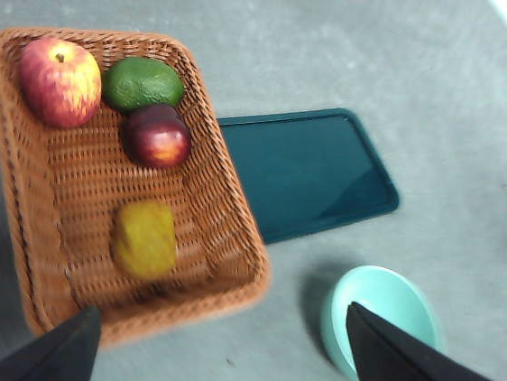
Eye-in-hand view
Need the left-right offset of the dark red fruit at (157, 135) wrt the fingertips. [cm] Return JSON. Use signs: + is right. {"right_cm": -6.3}
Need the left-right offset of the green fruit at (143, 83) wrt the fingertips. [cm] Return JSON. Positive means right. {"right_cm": -8.0}
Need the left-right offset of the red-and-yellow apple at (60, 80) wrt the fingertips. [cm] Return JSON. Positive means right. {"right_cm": -14.1}
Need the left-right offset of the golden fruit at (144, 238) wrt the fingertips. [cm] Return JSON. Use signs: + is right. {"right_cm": -6.7}
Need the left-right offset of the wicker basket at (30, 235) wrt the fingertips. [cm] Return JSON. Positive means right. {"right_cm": -14.5}
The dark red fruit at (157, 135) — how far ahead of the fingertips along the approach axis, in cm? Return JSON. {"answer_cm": 27.4}
